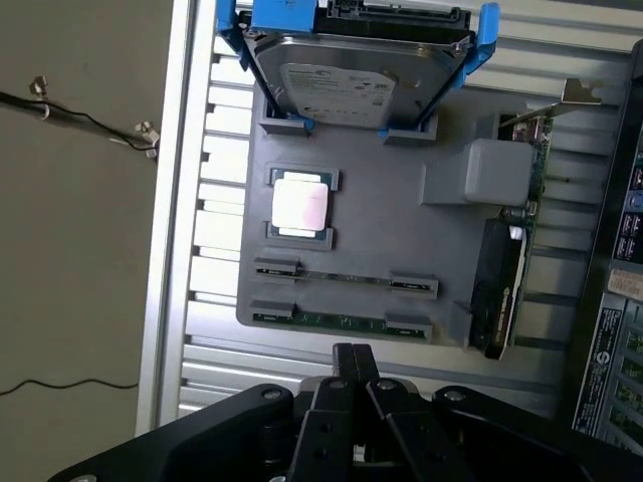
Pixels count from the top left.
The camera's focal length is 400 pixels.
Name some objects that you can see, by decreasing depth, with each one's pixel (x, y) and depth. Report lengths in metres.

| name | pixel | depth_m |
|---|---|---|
| gray plastic tray | [380, 223] | 0.321 |
| silver hard drive | [355, 81] | 0.210 |

